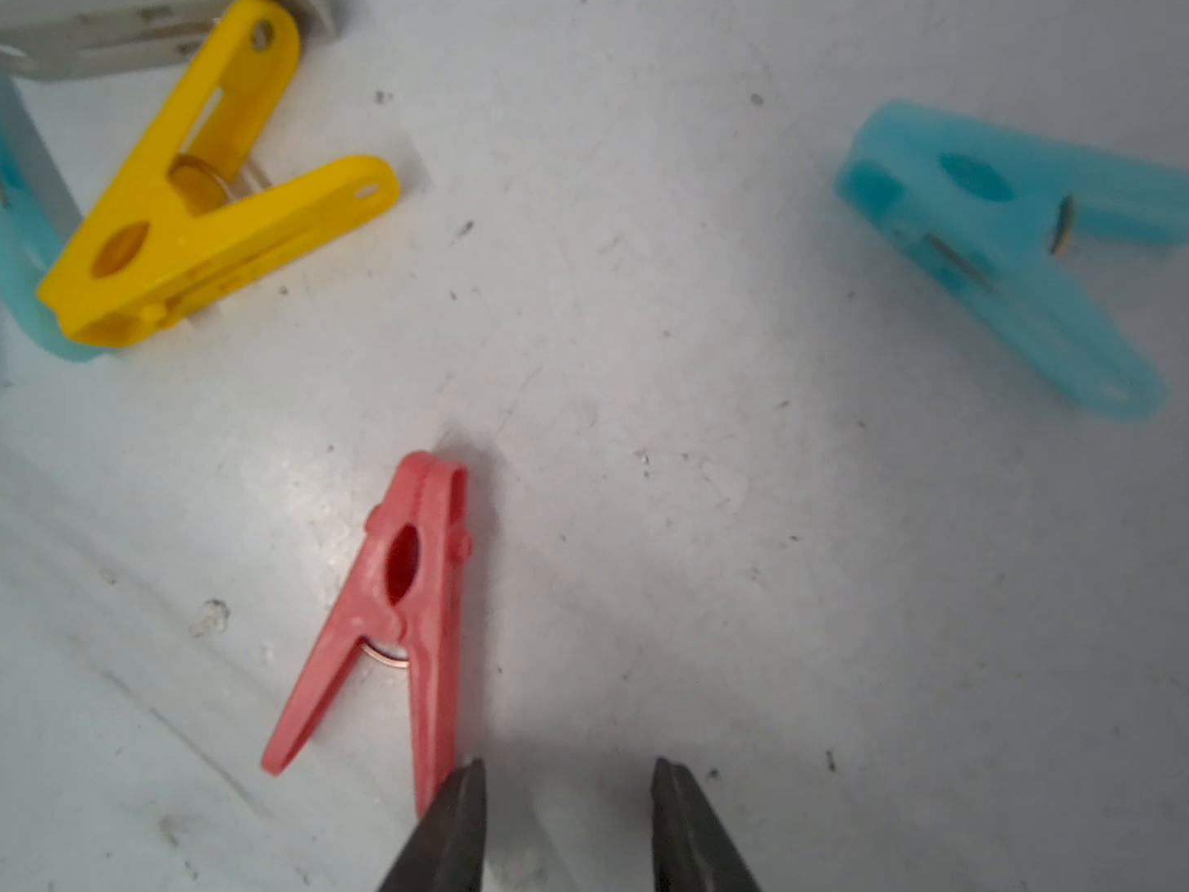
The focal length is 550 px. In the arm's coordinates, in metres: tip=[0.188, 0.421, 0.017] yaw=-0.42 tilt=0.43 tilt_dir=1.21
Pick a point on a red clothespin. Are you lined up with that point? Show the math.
Red clothespin: at (400, 597)
Spot straight below the gripper: (577, 795)
Offset right in the picture ≈ -0.028 m
Offset up in the picture ≈ 0.034 m
Picture right, in the arm's axes = (cos(yaw), sin(yaw)) = (cos(-0.42), sin(-0.42)) = (0.913, -0.408)
Picture up, in the arm's axes = (-sin(yaw), cos(yaw)) = (0.408, 0.913)
Move = offset right * picture right + offset up * picture up = -0.028 * (0.913, -0.408) + 0.034 * (0.408, 0.913) = (-0.012, 0.042) m
Goal = tip + move = (0.188, 0.421) + (-0.012, 0.042) = (0.176, 0.463) m
Length of the move = sqrt((-0.012)^2 + 0.042^2) = 0.044 m
Lined up (within 0.02 m)? 0.044 >= 0.02, so no
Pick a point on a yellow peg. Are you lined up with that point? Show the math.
Yellow peg: at (170, 242)
Spot straight below the gripper: (577, 795)
Offset right in the picture ≈ -0.062 m
Offset up in the picture ≈ 0.085 m
Picture right, in the arm's axes = (cos(yaw), sin(yaw)) = (cos(-0.42), sin(-0.42)) = (0.913, -0.408)
Picture up, in the arm's axes = (-sin(yaw), cos(yaw)) = (0.408, 0.913)
Move = offset right * picture right + offset up * picture up = -0.062 * (0.913, -0.408) + 0.085 * (0.408, 0.913) = (-0.022, 0.103) m
Goal = tip + move = (0.188, 0.421) + (-0.022, 0.103) = (0.166, 0.524) m
Length of the move = sqrt((-0.022)^2 + 0.103^2) = 0.105 m
Lined up (within 0.02 m)? 0.105 >= 0.02, so no
